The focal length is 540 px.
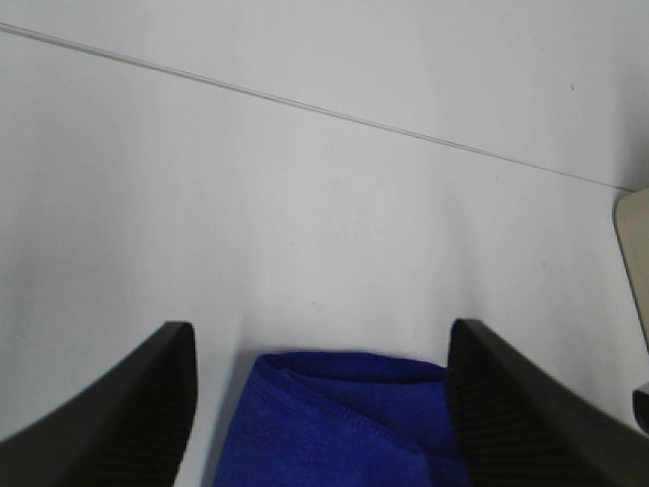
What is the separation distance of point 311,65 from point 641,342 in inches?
15.97

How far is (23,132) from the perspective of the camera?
0.821 ft

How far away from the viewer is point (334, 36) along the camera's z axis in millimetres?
366

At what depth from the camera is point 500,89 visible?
0.463 meters

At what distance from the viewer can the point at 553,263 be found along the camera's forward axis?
46.0 centimetres

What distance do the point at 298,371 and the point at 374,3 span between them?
268 millimetres

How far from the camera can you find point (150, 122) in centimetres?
28.4

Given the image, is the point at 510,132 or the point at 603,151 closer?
the point at 510,132

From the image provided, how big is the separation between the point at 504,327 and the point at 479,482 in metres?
0.324

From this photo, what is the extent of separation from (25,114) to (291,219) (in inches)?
5.75

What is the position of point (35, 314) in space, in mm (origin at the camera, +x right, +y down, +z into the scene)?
(-127, 31, 241)

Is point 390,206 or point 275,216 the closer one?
point 275,216

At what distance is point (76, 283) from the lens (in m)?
0.252

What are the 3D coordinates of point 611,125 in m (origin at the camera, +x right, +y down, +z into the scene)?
(0.297, -0.122, 0.562)

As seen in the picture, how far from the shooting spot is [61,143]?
0.259 m

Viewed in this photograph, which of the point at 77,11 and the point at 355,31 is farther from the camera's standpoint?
the point at 355,31

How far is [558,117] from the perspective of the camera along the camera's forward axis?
19.96 inches
